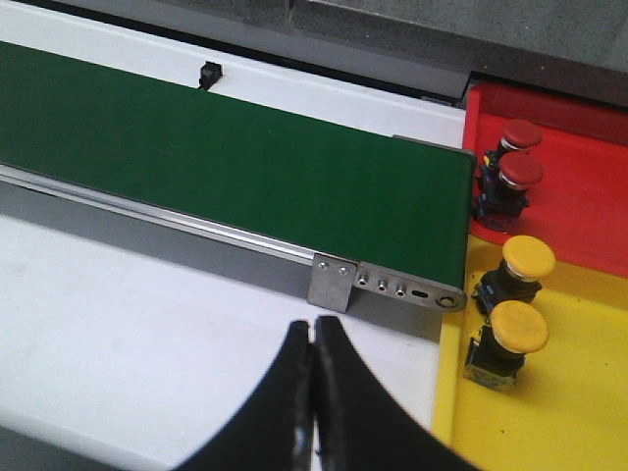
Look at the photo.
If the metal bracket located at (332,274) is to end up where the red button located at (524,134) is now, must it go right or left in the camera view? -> right
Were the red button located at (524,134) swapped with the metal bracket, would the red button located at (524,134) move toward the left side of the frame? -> yes
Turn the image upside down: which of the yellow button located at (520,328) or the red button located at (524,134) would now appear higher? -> the yellow button
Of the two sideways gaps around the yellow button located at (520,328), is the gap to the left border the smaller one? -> no
